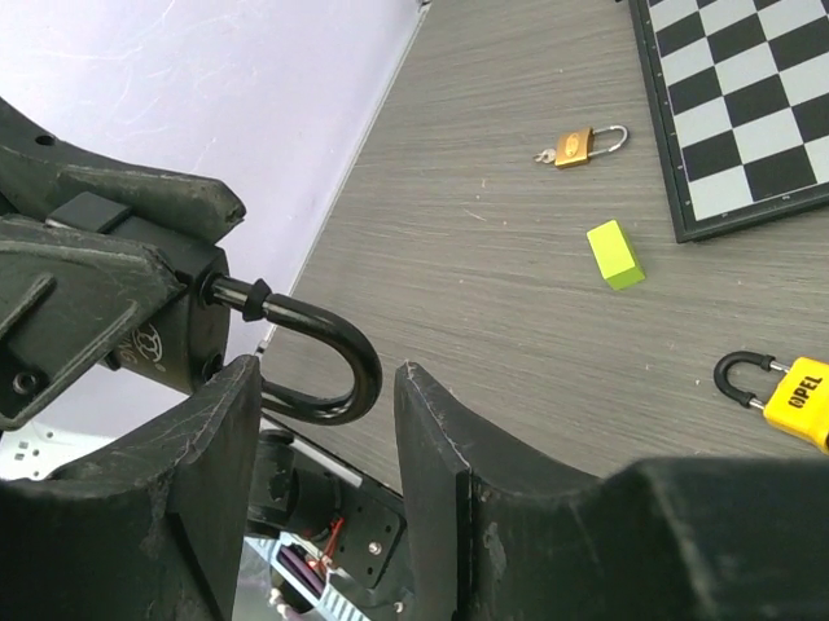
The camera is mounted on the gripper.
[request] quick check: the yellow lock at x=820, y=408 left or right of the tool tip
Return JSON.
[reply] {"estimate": "right"}
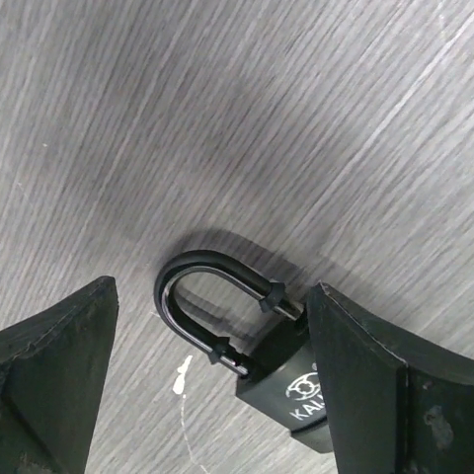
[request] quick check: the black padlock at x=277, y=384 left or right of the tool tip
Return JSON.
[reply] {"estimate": "right"}
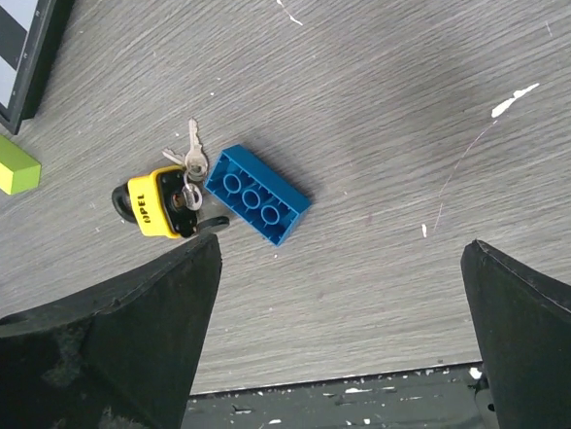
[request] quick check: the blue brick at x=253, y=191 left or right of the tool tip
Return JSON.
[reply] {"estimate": "left"}
